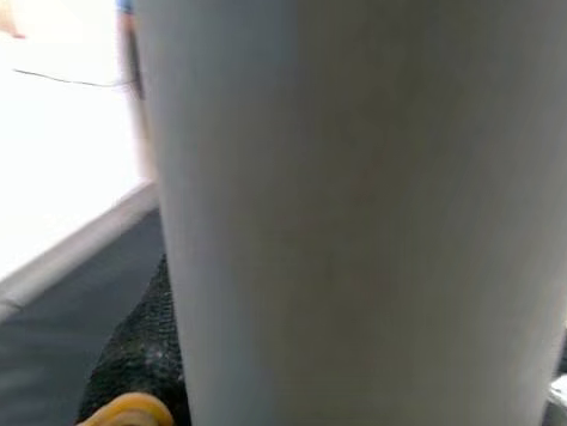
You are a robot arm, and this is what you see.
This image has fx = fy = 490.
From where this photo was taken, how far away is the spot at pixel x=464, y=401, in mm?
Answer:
Its depth is about 57 millimetres.
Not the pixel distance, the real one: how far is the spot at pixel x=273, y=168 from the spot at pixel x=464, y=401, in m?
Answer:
0.035 metres
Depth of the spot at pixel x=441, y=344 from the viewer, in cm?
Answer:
Its depth is about 5.2 centimetres.
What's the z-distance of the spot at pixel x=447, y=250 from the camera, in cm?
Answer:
Somewhere near 4.8 centimetres.
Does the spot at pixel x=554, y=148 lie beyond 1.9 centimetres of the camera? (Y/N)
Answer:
Y
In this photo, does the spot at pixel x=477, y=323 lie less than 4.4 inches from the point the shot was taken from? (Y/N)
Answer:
Y
